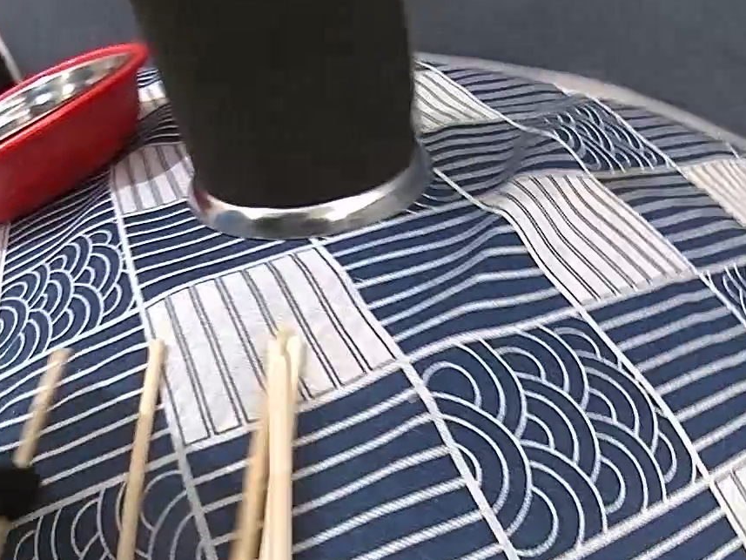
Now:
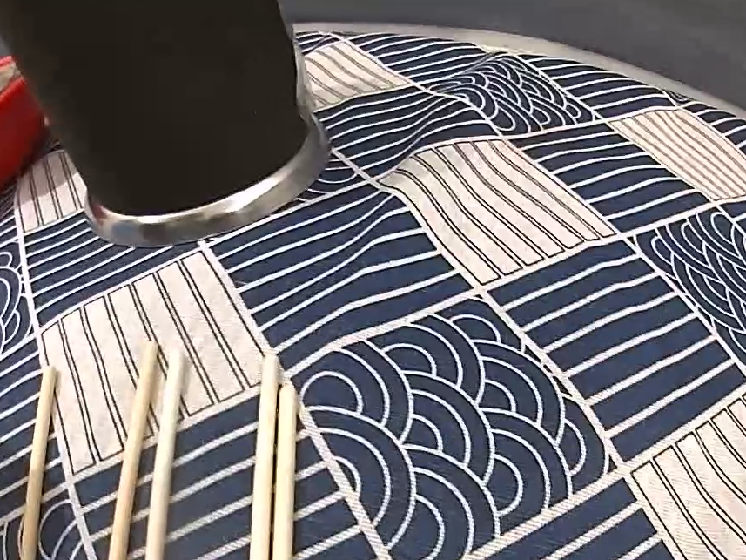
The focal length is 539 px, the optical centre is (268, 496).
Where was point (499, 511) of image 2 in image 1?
[605, 508]
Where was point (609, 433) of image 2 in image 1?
[695, 446]
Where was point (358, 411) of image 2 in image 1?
[476, 404]
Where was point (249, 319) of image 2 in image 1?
[367, 313]
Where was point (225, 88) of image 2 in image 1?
[355, 94]
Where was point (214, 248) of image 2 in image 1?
[328, 247]
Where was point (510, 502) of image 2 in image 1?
[614, 501]
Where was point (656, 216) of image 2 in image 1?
[726, 257]
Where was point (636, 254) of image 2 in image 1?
[711, 290]
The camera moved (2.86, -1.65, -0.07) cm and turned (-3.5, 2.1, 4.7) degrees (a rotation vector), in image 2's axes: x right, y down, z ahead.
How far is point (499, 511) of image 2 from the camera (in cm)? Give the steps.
In image 1: (605, 508)
Lens distortion: too large to triangulate
Estimated depth ≈ 13.3 cm
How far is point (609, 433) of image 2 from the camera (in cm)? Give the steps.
In image 1: (695, 446)
Lens distortion: too large to triangulate
Estimated depth ≈ 13.3 cm
